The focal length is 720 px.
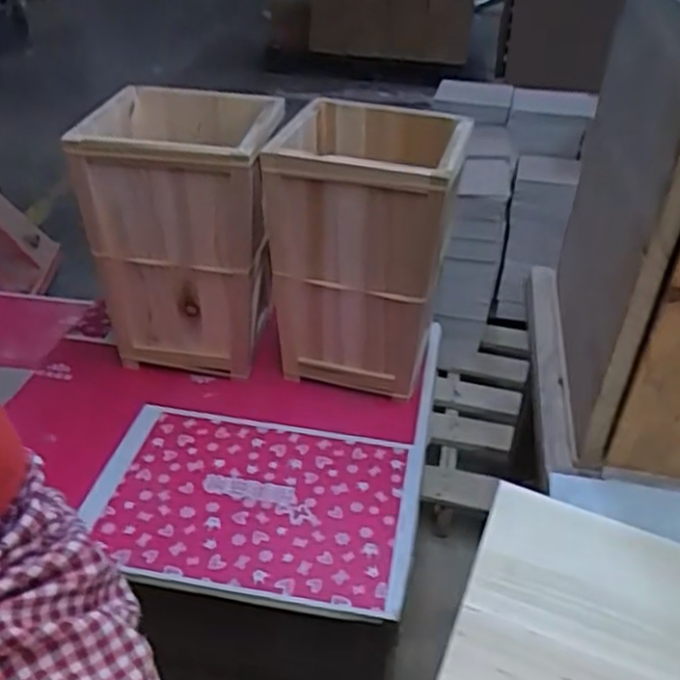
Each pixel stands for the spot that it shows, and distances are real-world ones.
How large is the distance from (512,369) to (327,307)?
83.9cm

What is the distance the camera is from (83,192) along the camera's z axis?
98.5 cm

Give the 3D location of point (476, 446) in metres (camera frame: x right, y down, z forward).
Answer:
(0.291, 0.226, 1.535)

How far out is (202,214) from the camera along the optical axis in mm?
959

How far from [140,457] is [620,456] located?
65.4 centimetres

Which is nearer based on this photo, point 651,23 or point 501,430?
point 651,23

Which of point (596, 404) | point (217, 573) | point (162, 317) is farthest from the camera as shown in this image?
point (162, 317)

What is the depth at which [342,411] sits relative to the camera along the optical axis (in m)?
1.11

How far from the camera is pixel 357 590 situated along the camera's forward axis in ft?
2.71

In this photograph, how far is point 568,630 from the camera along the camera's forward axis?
472 mm

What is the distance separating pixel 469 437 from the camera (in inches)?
61.24

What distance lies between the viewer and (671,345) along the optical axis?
54.8 centimetres

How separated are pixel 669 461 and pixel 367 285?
498mm

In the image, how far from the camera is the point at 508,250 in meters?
1.88

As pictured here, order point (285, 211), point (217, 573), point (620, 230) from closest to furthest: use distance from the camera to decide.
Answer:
point (620, 230) < point (217, 573) < point (285, 211)

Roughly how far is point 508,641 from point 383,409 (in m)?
0.65

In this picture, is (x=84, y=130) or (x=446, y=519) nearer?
(x=84, y=130)

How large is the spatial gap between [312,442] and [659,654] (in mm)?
636

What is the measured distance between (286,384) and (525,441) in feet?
1.89

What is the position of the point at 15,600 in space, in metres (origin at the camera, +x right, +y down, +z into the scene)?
(-0.146, 0.118, 0.328)

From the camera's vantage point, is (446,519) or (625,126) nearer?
(625,126)

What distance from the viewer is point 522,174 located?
6.000 ft

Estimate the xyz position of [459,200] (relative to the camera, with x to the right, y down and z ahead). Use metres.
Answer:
(0.262, -0.306, 1.582)
